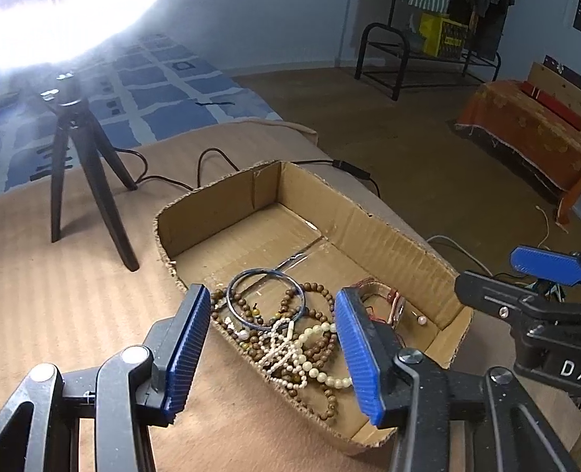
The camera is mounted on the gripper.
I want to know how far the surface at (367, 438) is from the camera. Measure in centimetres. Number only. 19.6
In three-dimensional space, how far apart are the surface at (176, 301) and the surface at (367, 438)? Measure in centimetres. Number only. 20.5
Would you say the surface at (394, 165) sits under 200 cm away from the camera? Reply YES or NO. YES
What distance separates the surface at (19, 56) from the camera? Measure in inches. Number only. 6.1
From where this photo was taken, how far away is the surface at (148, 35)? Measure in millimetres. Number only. 1059
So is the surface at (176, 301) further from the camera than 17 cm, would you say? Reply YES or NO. YES
